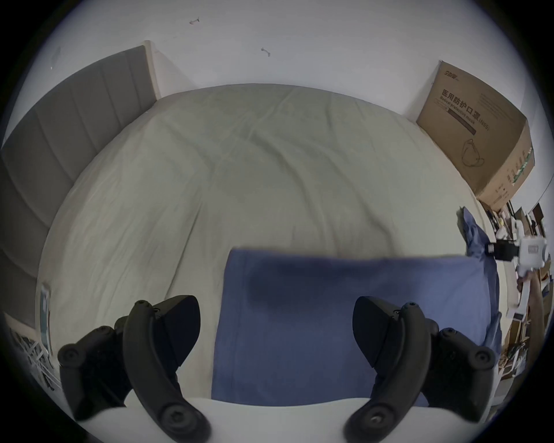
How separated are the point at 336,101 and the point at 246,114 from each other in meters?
0.388

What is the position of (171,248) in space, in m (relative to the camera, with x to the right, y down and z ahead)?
(-0.123, 0.031, 0.163)

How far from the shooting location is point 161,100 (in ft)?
1.735

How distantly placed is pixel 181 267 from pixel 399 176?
403 millimetres

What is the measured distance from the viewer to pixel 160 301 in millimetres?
131

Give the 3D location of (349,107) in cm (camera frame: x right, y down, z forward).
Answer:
(27.1, -42.8, 47.7)

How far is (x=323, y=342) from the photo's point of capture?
0.120 metres

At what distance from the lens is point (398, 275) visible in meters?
0.159

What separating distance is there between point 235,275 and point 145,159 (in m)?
0.308

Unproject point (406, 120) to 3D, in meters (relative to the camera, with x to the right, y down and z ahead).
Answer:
(0.688, -0.543, 0.581)

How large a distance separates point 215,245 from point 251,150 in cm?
18.0

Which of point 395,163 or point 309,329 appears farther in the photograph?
point 395,163

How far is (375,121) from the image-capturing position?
434 millimetres

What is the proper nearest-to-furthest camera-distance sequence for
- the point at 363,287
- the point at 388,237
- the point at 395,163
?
the point at 363,287 → the point at 388,237 → the point at 395,163

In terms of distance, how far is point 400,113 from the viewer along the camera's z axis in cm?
63.4

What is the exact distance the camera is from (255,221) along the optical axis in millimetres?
191

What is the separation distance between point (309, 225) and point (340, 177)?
0.110 metres

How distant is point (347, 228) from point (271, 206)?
100 millimetres

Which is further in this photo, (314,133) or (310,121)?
(310,121)

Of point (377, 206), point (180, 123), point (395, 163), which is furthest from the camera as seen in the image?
point (180, 123)

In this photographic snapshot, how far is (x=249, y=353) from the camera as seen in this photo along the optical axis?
4.52 inches

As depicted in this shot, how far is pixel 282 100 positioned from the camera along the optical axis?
435 millimetres

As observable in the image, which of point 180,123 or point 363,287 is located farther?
point 180,123
